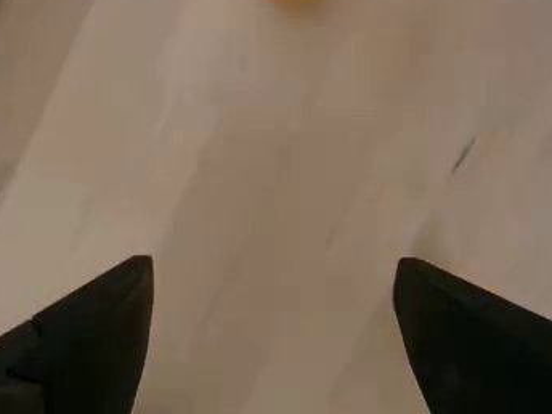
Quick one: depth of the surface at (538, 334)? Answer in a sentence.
The surface at (538, 334) sits about 7.6 centimeters away.

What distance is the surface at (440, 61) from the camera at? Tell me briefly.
About 32.7 centimeters.

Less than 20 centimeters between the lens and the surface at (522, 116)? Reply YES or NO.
NO

